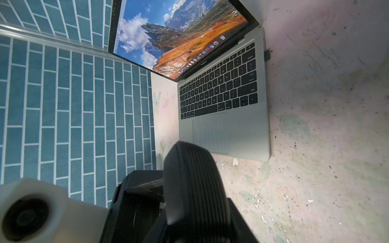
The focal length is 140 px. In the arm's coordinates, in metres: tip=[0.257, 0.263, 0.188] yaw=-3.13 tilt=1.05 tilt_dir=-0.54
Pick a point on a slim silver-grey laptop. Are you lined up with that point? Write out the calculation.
Slim silver-grey laptop: at (227, 130)
Going straight down, the gripper lands at: (301, 165)
Offset right in the image ≈ -0.129 m
Offset up in the image ≈ 0.043 m
Image right, in the arm's axes = (cos(yaw), sin(yaw)) = (cos(-3.13), sin(-3.13)) = (-1.000, -0.012)
Image up, in the arm's axes = (-sin(yaw), cos(yaw)) = (0.012, -1.000)
Move = offset right · image right + offset up · image up = -0.129 · (-1.000, -0.012) + 0.043 · (0.012, -1.000) = (0.130, -0.041) m
New position = tip + move = (0.257, 0.263) + (0.130, -0.041) = (0.387, 0.222) m
Length of the move = √(0.130² + (-0.041)²) = 0.136 m
Lined up (within 0.02 m)? 0.136 ≥ 0.02, so no
